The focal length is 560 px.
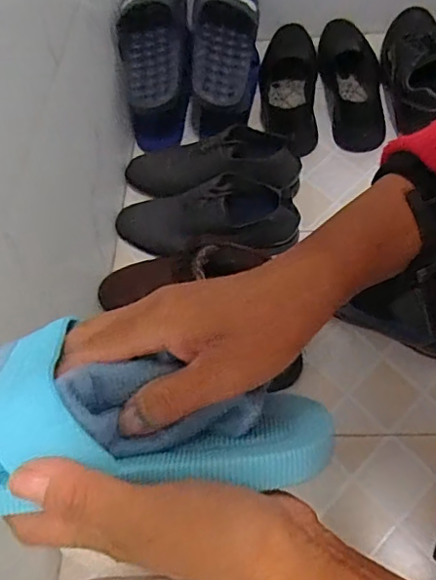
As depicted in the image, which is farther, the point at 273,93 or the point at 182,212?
the point at 273,93

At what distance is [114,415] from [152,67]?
751 mm

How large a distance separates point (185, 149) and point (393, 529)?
0.64 metres

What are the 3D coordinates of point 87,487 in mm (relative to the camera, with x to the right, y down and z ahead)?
(-50, 76, 238)

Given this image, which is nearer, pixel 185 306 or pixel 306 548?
pixel 306 548

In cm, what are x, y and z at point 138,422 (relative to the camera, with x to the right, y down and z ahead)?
(-3.5, 5.8, 26.7)

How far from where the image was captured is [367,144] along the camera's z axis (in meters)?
0.91

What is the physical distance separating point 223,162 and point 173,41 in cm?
23.8

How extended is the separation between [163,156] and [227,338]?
74.7 cm

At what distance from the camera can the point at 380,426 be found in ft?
2.40

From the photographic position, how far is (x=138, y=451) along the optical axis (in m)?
0.27

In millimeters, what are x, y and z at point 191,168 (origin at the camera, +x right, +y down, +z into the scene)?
(-41, -195, 879)

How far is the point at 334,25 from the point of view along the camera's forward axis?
999 mm

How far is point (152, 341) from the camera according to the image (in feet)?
0.86

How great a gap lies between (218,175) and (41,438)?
0.63 meters

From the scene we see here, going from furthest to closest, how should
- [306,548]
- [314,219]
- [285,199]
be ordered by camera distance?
[314,219] > [285,199] > [306,548]

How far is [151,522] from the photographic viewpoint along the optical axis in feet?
0.75

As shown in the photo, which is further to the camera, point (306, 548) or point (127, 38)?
point (127, 38)

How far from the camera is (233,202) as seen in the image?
0.81 m

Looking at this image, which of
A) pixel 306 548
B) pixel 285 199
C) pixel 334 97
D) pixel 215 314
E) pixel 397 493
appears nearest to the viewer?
pixel 306 548

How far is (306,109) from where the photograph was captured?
882 millimetres

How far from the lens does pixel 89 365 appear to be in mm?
267

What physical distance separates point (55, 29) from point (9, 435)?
2.864 feet
